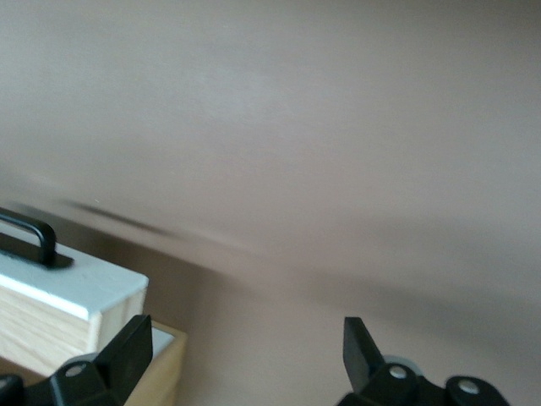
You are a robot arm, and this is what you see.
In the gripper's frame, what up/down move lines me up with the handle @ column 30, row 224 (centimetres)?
2.6 cm up.
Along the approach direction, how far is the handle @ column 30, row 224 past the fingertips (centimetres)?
~13.7 cm.
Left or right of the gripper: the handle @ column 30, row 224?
Left.
